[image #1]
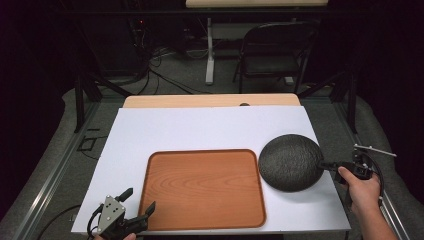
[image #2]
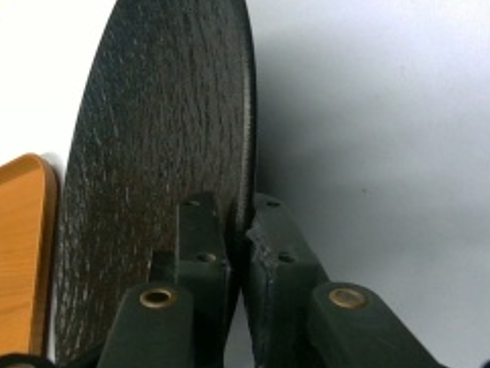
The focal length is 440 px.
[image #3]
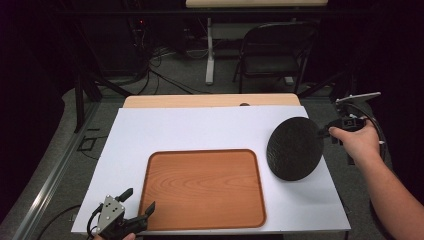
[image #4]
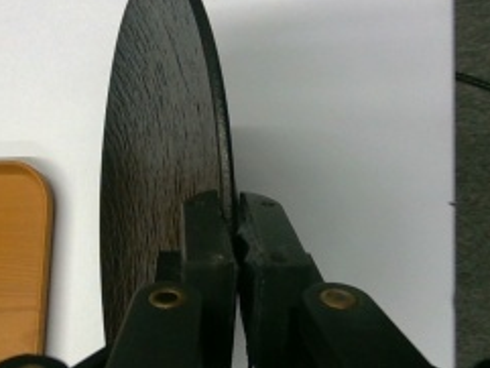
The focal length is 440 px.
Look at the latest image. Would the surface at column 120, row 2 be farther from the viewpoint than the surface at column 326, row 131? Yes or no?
yes
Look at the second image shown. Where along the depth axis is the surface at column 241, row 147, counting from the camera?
10.1cm
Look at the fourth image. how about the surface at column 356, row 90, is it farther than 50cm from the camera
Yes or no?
no
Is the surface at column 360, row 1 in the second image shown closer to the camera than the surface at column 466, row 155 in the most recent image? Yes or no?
yes
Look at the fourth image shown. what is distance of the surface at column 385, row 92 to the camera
26.1cm
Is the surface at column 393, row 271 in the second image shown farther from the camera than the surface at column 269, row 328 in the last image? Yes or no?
yes
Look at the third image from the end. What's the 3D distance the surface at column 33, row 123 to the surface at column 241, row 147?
27.8cm
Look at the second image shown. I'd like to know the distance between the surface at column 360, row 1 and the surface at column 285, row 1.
3.7cm
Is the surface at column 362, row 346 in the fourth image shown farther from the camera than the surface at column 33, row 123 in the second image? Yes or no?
no
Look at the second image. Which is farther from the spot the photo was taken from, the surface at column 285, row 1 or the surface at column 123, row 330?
the surface at column 285, row 1
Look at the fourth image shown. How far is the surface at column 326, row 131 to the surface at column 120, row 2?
17.1cm
